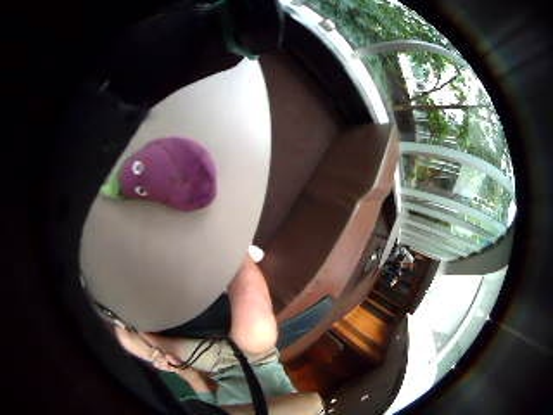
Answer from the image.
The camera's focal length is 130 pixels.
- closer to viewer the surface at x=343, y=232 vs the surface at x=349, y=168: The surface at x=343, y=232.
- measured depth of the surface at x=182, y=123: 15 centimetres.
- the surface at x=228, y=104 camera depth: 18 centimetres.
